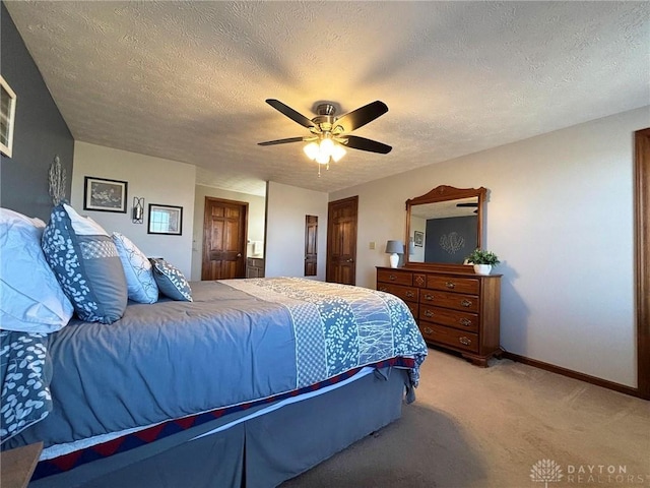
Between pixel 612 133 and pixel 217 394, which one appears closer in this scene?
pixel 217 394

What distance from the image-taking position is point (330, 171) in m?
4.31

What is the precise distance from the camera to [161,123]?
2.81m

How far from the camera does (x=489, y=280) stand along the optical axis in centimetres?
290

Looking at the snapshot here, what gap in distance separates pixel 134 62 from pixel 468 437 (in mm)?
3240

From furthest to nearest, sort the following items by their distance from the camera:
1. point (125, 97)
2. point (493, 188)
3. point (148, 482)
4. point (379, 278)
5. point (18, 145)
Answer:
1. point (379, 278)
2. point (493, 188)
3. point (125, 97)
4. point (18, 145)
5. point (148, 482)

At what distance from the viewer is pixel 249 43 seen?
1.71m

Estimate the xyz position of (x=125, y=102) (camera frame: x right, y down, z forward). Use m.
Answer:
(-1.73, -1.23, 2.43)

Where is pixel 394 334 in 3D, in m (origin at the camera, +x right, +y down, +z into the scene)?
(0.42, 0.54, 1.68)

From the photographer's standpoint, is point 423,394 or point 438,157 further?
point 438,157

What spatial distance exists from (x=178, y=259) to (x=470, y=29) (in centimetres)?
411

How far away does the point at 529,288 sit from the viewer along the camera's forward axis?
2.95 meters

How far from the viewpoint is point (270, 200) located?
504cm

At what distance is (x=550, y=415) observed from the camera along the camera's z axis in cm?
195

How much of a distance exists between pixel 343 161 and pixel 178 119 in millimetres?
2016

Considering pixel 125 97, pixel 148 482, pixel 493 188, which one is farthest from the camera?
pixel 493 188

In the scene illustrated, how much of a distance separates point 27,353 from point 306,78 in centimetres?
207

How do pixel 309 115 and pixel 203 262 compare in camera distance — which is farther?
pixel 203 262

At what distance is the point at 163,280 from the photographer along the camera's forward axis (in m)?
1.52

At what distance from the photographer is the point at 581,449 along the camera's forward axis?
5.28 feet

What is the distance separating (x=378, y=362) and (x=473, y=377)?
1.47 meters

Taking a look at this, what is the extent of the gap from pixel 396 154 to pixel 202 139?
231 centimetres

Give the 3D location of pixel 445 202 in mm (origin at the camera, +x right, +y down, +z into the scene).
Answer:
(1580, -540, 3678)
